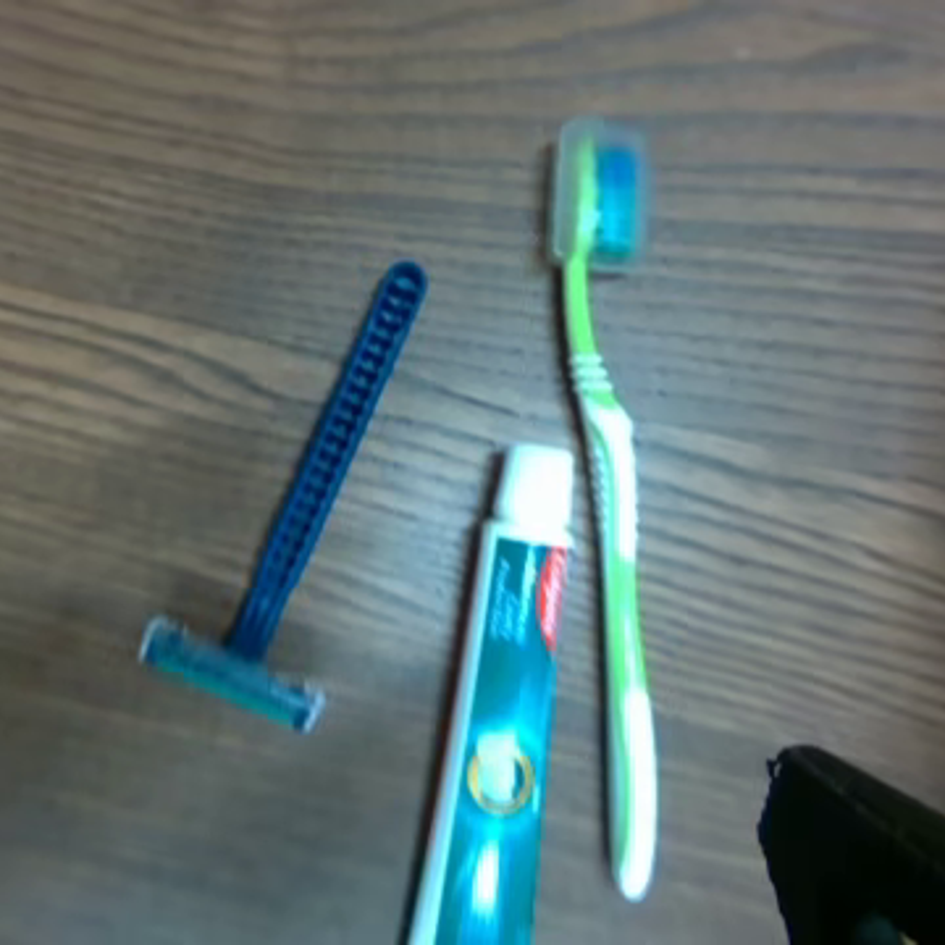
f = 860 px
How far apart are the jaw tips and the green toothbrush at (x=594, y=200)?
~16.1 cm
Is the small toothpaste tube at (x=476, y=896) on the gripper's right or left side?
Right
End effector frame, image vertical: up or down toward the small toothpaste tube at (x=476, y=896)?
Down
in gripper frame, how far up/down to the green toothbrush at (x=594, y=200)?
Up 4.1 cm
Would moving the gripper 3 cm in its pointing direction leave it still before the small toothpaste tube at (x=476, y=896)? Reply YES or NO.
YES
